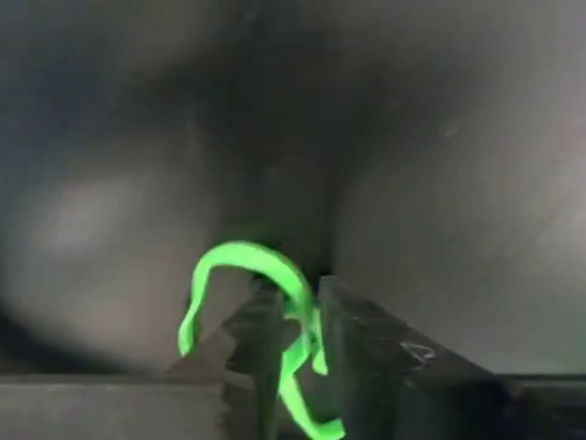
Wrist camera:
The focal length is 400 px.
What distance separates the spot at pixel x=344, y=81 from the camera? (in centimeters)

8.4

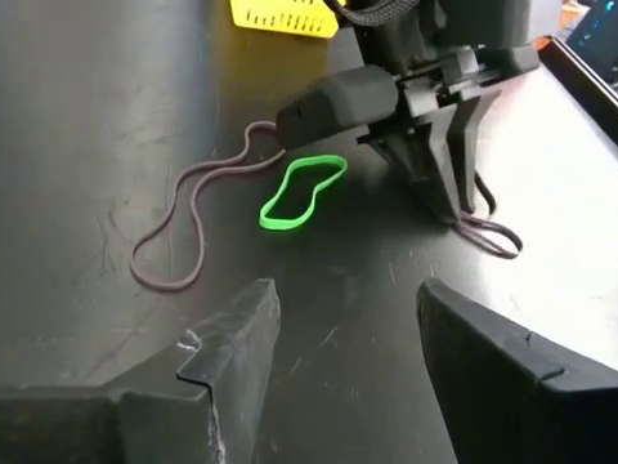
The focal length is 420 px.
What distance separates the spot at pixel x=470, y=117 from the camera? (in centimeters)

26.4

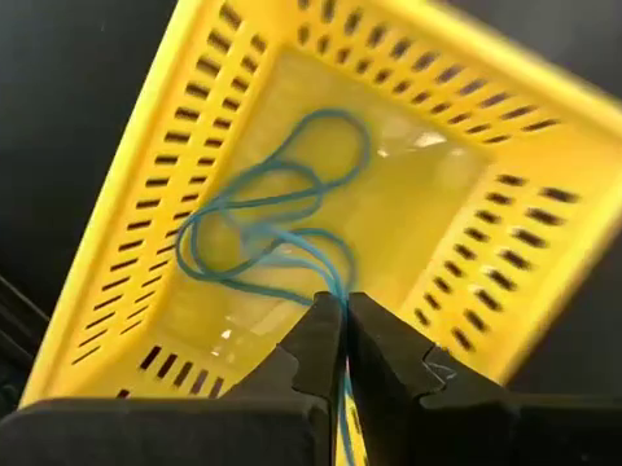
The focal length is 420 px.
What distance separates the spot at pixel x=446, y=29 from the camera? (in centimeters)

9.2

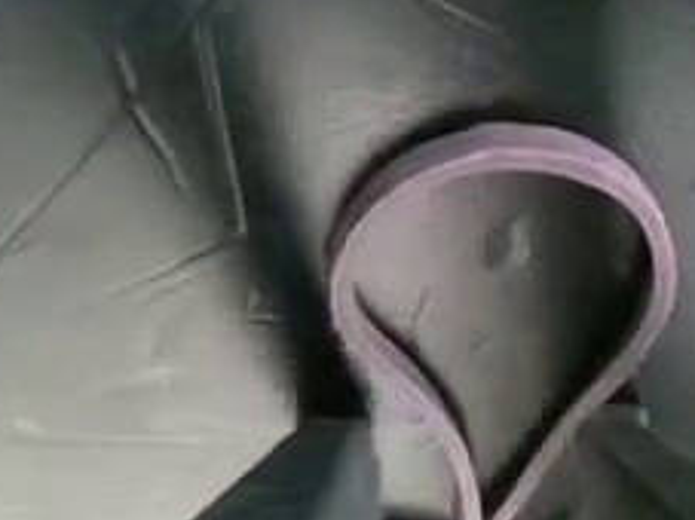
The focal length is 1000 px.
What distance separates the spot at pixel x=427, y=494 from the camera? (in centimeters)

12.4

